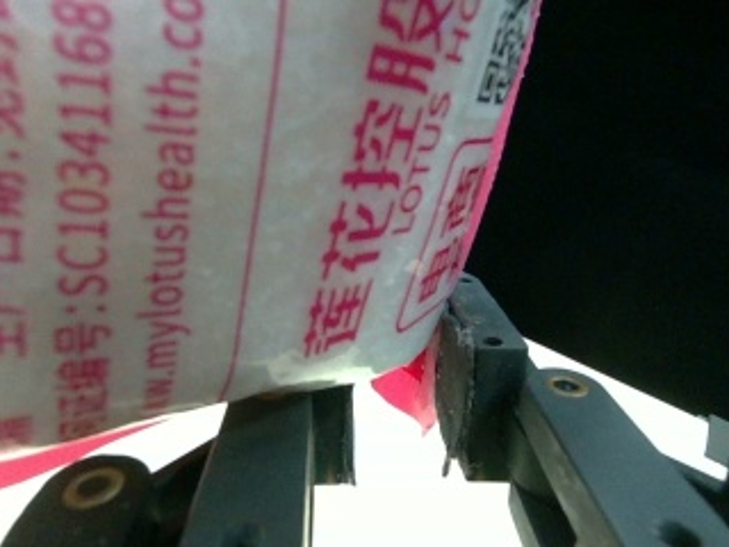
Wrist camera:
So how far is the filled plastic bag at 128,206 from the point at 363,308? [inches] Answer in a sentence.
The real-world distance between the filled plastic bag at 128,206 and the point at 363,308 is approximately 1.3 in.
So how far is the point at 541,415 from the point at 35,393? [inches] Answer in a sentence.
The real-world distance between the point at 541,415 and the point at 35,393 is approximately 2.4 in.
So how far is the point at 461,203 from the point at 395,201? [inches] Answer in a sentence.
The real-world distance between the point at 461,203 and the point at 395,201 is approximately 0.5 in.
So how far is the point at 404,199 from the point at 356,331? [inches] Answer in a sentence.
The real-world distance between the point at 404,199 and the point at 356,331 is approximately 0.8 in.
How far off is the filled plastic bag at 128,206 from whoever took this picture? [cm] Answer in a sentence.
Measured from the camera, the filled plastic bag at 128,206 is 4.7 cm away.
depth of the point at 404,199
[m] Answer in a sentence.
Relative to the camera, the point at 404,199 sits at a depth of 0.061 m.
